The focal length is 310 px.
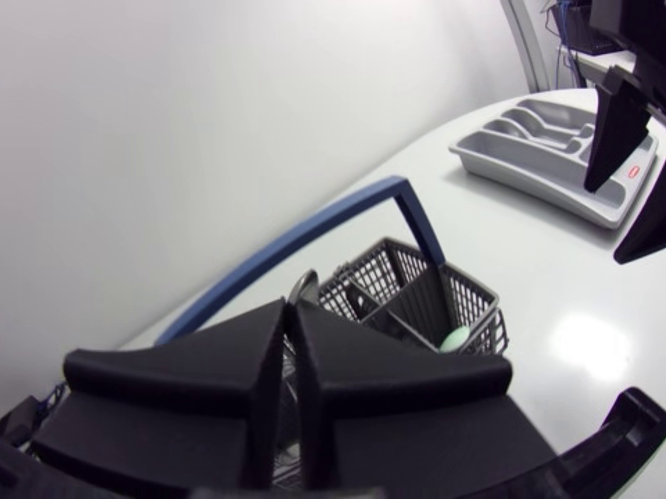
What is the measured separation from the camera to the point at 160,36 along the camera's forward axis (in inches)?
17.20

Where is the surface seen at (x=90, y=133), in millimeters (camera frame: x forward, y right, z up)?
(440, -458, 218)

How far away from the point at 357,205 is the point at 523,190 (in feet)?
1.249

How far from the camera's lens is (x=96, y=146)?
455mm

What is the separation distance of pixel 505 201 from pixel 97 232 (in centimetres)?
76.1

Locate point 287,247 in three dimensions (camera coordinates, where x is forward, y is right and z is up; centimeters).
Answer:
(18.5, -2.7, 0.1)

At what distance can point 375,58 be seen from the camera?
676 millimetres

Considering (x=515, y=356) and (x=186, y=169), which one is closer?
(x=515, y=356)

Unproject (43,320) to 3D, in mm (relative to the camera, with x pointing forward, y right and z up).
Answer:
(492, -666, -190)

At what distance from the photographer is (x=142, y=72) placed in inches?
17.68

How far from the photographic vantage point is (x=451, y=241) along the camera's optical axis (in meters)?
0.444

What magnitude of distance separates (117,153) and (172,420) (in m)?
0.629

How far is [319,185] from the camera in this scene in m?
0.722

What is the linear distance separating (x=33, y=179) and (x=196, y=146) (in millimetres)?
364

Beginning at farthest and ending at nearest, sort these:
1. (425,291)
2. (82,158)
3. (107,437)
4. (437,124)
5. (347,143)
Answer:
(437,124), (347,143), (82,158), (425,291), (107,437)

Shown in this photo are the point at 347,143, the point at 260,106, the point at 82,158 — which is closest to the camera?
the point at 82,158

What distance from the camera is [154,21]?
1.368 feet

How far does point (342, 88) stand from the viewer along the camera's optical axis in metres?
0.663

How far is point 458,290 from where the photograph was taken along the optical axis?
25.8cm

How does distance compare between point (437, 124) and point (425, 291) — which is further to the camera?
point (437, 124)

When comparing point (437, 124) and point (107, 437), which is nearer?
point (107, 437)

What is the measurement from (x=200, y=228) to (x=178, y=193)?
89 millimetres

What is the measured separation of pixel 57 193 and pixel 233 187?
0.385 metres
